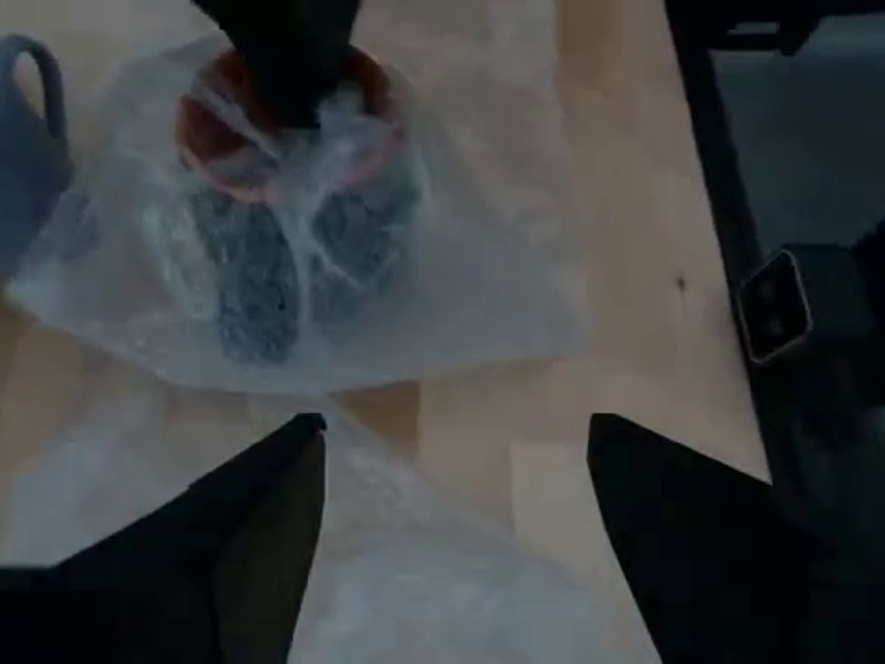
1. What direction, left or right, puts the gripper in line with the mug at [290, 176]?
Left.
2. Which direction along the image's vertical axis must the gripper shift to point at the mug at [290, 176]?
Up.
3. find the forward offset of the mug at [290, 176] from the fingertips along the gripper's pointing direction
[cm] A rough figure will do.
12 cm.
